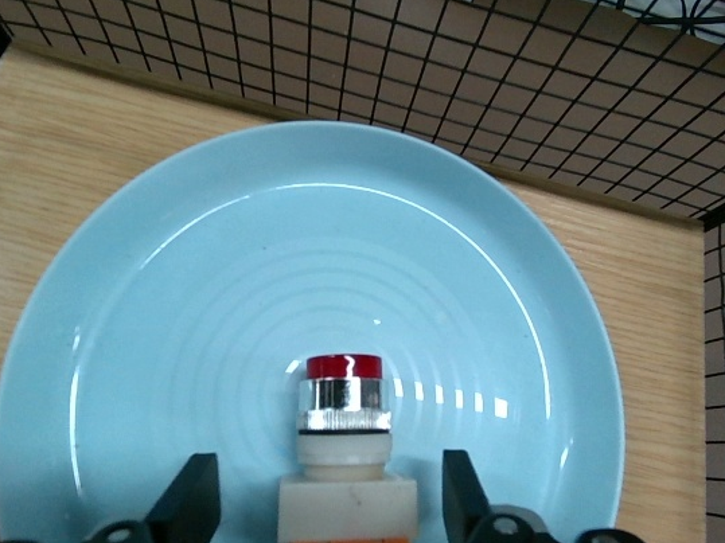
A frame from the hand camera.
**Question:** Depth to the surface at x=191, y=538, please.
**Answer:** 13.1 cm

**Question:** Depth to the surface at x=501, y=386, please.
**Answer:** 18.3 cm

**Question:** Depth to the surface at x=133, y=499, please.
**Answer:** 15.3 cm

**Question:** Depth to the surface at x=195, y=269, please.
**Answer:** 17.5 cm

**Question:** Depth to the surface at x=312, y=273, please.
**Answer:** 18.1 cm

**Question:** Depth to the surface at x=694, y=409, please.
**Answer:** 23.4 cm

